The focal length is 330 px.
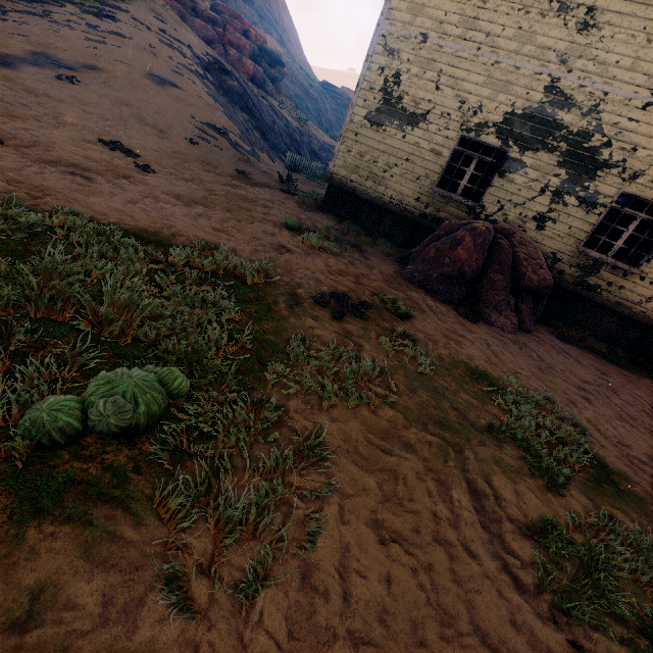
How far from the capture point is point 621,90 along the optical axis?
284 inches

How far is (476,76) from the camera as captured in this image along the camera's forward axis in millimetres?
8258

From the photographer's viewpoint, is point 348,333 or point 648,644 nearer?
point 648,644

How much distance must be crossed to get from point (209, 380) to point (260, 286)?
1.93 meters

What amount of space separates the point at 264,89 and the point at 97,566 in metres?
37.5

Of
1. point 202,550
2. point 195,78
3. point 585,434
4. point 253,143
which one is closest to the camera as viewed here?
point 202,550

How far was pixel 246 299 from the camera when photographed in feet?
11.5

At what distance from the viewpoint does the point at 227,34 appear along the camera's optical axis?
27.0m

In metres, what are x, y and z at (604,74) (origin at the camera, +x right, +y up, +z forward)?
(6.19, 5.60, 7.27)

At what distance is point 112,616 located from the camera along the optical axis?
1.12m

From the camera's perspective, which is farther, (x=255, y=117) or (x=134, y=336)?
(x=255, y=117)

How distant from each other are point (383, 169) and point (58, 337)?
9719 mm

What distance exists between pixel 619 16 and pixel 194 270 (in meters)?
10.3

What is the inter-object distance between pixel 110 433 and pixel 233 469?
613mm

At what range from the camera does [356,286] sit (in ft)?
17.2

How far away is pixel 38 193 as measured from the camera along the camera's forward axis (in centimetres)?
384

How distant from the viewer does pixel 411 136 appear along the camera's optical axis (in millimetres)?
9242

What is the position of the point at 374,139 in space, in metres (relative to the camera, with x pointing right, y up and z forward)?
(1.44, 5.55, 9.67)

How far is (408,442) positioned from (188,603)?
1.71m

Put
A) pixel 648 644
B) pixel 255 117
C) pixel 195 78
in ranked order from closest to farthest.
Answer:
pixel 648 644 → pixel 195 78 → pixel 255 117

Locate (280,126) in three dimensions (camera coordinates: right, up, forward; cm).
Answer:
(-364, 1572, 2559)

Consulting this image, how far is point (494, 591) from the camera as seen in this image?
5.58 feet

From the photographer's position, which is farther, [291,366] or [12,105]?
[12,105]
